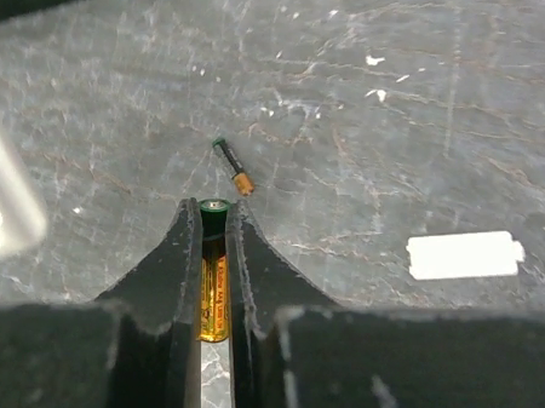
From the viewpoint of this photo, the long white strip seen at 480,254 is 30cm away.
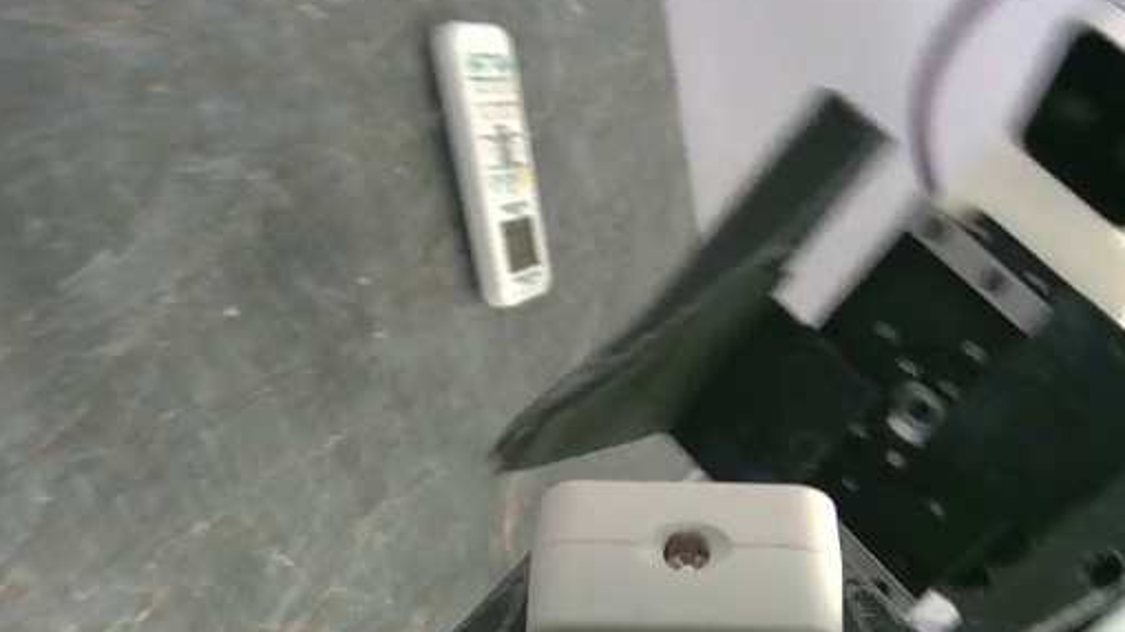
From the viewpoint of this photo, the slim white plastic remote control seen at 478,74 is 44cm away.
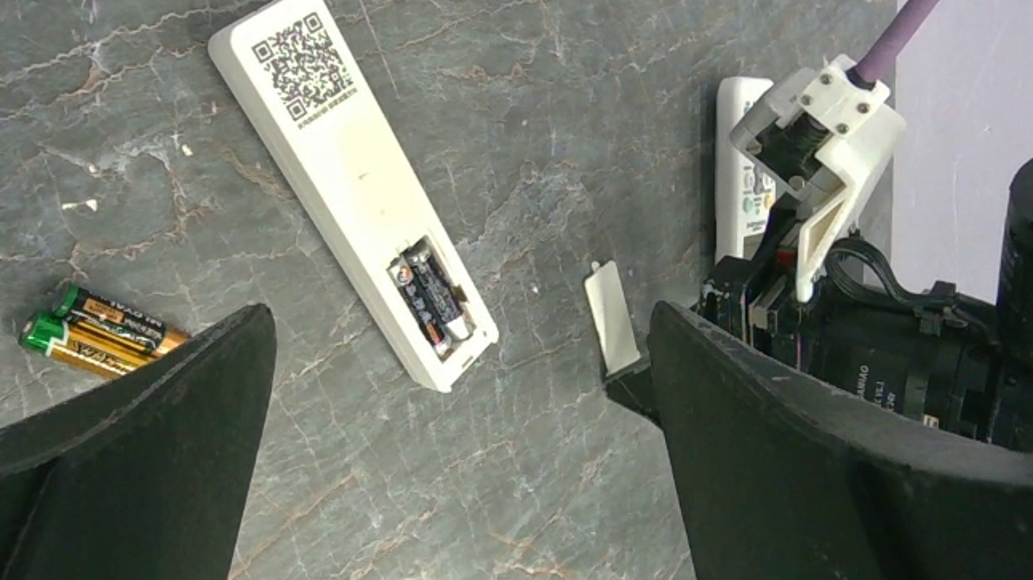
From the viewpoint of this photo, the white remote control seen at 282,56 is 21cm away.
